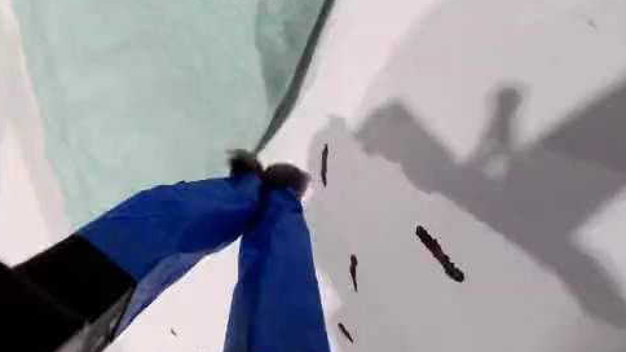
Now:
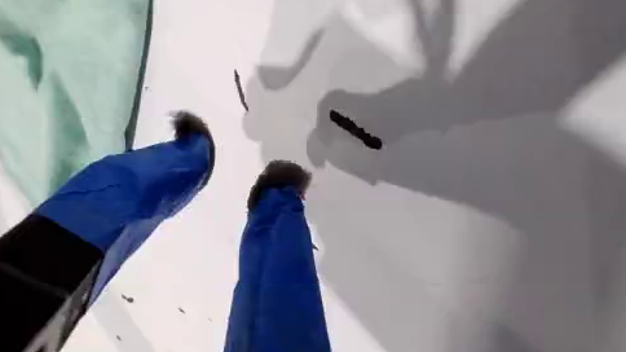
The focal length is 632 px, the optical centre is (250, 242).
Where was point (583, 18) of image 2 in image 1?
out of view
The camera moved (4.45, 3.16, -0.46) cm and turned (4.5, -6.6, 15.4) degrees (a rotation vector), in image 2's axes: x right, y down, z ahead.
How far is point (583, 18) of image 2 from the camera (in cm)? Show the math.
In image 1: out of view, so can't triangulate
Depth ≈ 11.7 cm
